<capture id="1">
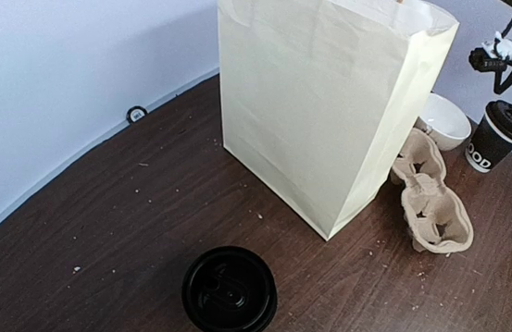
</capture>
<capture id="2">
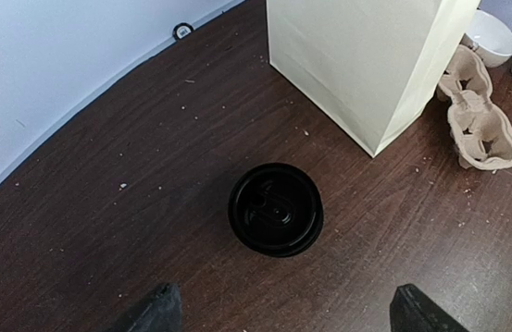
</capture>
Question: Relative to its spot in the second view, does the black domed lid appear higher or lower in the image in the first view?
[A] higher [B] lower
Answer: [B]

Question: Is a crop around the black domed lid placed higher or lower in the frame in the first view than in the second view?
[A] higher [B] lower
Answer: [B]

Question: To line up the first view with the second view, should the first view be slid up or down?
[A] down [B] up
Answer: [B]

